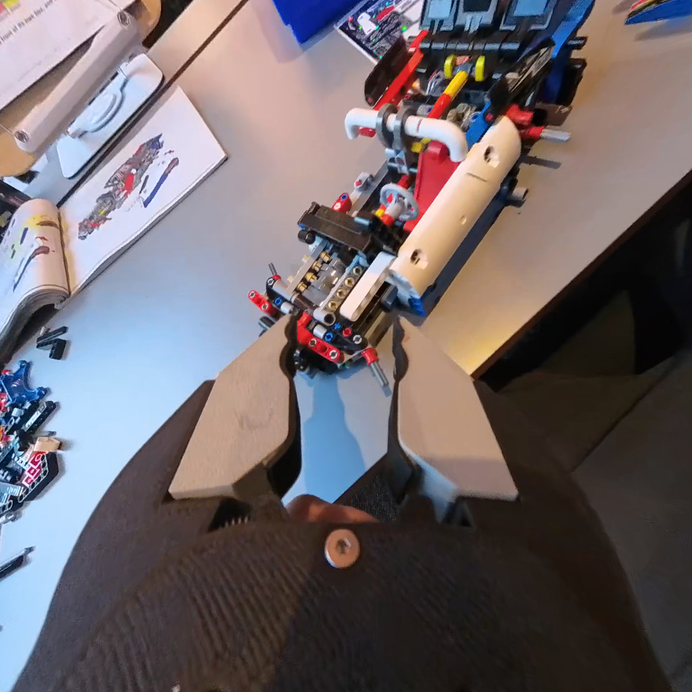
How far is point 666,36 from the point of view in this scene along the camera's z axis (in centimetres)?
17.6

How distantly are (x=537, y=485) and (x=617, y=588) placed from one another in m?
0.02

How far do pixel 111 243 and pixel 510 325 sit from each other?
42.3 centimetres

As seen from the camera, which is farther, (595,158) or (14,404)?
(14,404)

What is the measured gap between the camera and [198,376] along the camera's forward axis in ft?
0.77

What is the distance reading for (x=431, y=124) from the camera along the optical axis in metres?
0.14

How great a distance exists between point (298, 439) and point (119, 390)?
0.27 m

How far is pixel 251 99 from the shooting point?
33.3 cm

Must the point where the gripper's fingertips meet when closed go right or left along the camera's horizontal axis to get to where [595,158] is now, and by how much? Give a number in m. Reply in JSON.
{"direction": "right", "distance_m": 0.147}

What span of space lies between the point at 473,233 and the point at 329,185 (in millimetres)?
133

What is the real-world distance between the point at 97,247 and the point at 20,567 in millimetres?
321

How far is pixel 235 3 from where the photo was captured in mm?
431

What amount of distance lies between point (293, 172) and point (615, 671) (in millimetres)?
318

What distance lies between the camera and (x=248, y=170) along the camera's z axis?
0.29 meters

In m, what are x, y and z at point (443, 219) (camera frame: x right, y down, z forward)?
(0.049, -0.063, 0.145)

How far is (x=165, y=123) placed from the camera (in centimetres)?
38.0

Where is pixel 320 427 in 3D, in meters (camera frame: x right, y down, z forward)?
(-0.016, 0.052, 0.184)

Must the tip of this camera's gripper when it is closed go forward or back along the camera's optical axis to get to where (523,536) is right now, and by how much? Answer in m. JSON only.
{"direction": "back", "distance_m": 0.097}

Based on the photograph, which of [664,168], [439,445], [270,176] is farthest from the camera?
[270,176]

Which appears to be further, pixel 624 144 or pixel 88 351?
pixel 88 351

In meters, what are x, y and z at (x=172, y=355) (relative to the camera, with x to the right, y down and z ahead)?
(-0.151, 0.008, 0.254)

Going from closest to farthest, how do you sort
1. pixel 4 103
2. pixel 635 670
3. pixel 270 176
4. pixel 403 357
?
pixel 635 670 → pixel 403 357 → pixel 270 176 → pixel 4 103

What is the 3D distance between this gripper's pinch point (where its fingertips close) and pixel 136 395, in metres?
0.22

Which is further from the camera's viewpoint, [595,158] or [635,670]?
[595,158]

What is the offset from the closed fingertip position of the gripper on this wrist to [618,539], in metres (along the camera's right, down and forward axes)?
(0.176, 0.140, 0.035)

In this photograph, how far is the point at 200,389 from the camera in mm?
88

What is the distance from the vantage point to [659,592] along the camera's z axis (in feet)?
0.57
